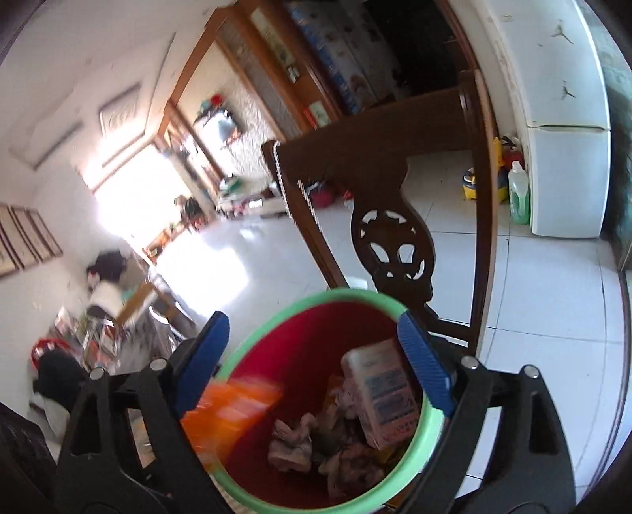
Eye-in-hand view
| range offset the surface at (317, 198) behind the milk carton at pixel (381, 392) | 2.11 m |
| range offset the surface at (234, 228) behind the surface at (299, 67) | 1.77 m |
| range offset the surface at (276, 116) behind the surface at (369, 130) | 1.80 m |
| depth reading for the surface at (341, 420) | 0.25 m |
| the surface at (212, 135) distance to camera | 3.00 m |
| estimated 3D distance, the milk carton at pixel (381, 392) to the surface at (299, 67) | 2.16 m |
